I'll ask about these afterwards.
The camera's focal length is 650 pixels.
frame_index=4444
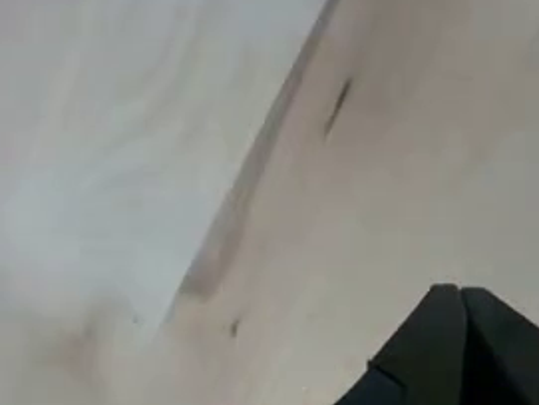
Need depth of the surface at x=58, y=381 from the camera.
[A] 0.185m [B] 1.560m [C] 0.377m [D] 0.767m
A
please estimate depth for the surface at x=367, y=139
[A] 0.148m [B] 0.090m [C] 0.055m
A
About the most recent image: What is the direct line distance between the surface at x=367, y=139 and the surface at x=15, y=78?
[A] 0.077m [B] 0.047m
A
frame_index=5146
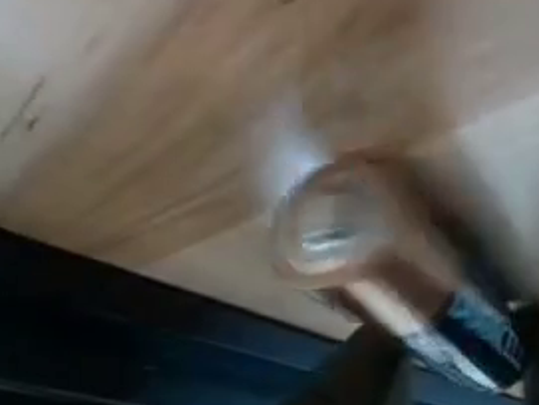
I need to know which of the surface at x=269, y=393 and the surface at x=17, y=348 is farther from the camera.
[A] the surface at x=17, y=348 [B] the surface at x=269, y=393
B
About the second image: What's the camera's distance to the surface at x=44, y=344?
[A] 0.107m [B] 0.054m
A
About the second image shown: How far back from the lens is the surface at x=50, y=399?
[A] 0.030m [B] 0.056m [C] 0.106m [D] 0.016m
C
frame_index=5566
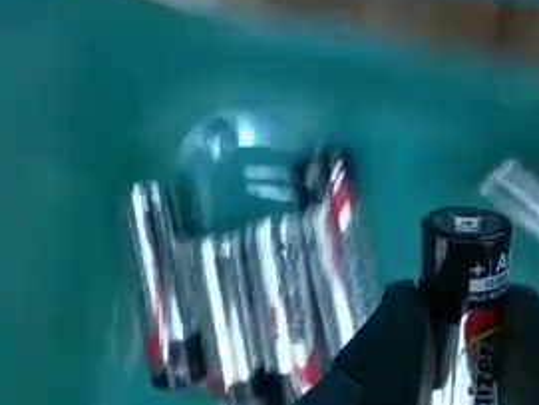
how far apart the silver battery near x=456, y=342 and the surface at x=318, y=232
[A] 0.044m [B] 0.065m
B
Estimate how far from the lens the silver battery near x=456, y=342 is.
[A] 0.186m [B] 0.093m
B
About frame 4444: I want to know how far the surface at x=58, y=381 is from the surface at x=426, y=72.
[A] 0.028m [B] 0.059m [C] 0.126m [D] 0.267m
C
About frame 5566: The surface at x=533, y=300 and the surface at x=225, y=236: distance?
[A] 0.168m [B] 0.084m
B
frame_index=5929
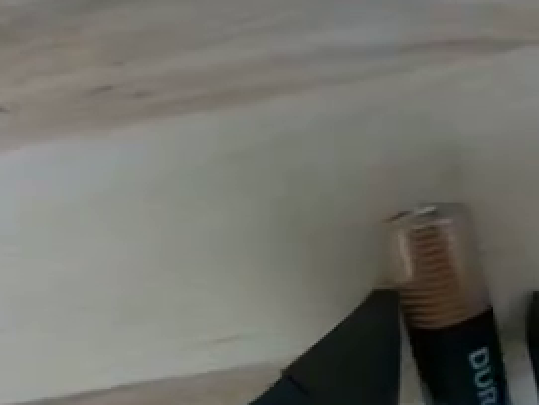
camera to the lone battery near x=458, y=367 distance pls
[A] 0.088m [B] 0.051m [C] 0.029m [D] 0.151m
A
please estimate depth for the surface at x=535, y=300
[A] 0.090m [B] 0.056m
A
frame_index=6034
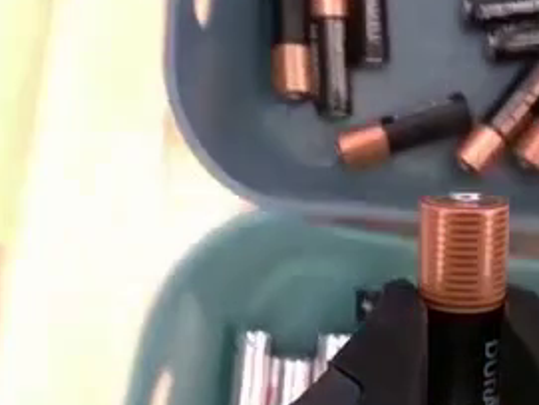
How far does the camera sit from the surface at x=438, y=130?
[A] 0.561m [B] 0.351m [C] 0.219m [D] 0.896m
C
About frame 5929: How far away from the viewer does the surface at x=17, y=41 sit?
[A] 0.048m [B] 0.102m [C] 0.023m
B
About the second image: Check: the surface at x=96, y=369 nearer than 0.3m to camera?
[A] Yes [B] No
A
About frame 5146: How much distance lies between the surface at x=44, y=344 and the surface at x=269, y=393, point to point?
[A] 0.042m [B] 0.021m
A
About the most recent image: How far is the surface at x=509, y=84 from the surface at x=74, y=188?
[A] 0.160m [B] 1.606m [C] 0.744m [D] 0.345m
A
